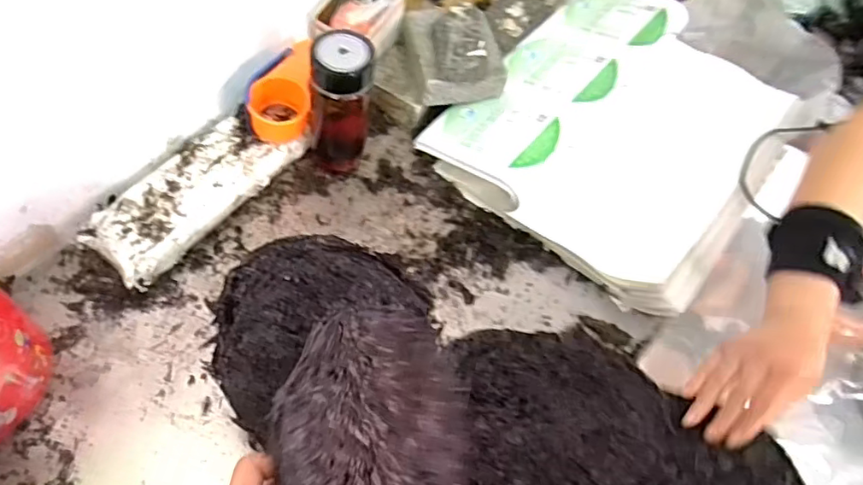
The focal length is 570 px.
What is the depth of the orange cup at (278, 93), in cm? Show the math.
Endpoints: (297, 43), (296, 140)
True size ~ 12.9 cm
Size in pixels = sqrt((297 - 296)**2 + (140 - 43)**2) = 97 px
Distance = focal length * true size / size in pixels = 570 * 12.9 / 97 = 75.8 cm
